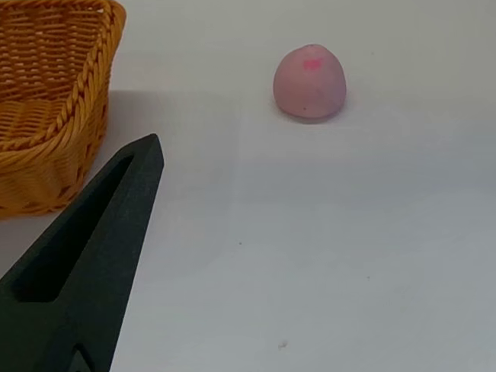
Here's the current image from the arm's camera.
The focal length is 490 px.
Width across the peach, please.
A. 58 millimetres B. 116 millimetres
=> A
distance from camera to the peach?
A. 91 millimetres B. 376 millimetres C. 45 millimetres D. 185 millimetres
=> B
